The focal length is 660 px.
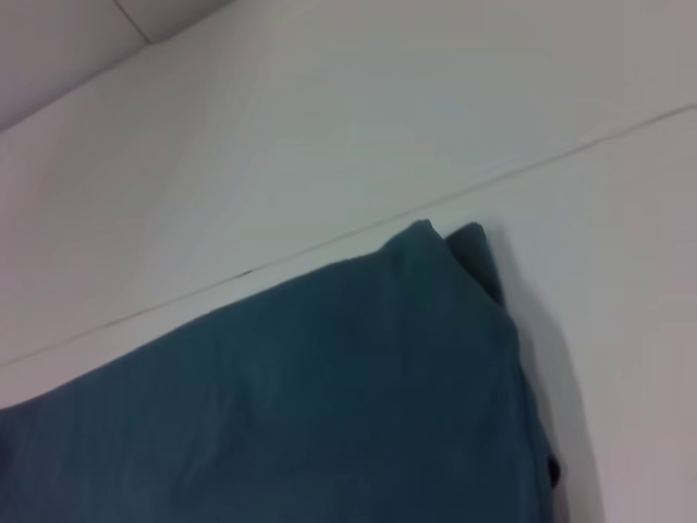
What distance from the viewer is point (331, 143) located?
1.783 feet

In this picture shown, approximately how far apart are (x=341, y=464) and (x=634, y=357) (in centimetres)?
14.2

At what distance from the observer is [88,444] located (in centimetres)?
44.8

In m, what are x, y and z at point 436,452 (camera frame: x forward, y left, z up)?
(0.293, -0.036, -0.083)

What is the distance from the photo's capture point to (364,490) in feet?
0.995

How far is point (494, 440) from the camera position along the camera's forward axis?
0.921 ft

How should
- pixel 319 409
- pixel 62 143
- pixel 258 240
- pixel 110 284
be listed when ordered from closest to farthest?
pixel 319 409
pixel 258 240
pixel 110 284
pixel 62 143

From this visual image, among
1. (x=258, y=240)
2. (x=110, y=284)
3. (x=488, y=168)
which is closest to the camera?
(x=488, y=168)

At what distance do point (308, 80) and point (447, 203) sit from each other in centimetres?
28.5

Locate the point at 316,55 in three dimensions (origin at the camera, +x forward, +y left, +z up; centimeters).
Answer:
(67.3, 3.9, 21.3)

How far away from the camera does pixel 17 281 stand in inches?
27.67

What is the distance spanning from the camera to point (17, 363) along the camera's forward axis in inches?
23.08

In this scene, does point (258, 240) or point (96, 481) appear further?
point (258, 240)

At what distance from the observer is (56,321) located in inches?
23.51

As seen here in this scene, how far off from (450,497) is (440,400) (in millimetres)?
44

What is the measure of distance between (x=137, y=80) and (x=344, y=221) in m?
0.595

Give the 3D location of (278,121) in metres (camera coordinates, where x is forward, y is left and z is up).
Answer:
(0.621, 0.072, 0.135)

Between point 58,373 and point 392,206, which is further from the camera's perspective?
point 58,373

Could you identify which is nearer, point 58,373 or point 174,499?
point 174,499

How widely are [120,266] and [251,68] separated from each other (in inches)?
10.97

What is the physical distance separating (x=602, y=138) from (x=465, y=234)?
0.331 ft

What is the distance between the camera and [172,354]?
425 millimetres

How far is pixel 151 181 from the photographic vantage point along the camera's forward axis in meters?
0.687
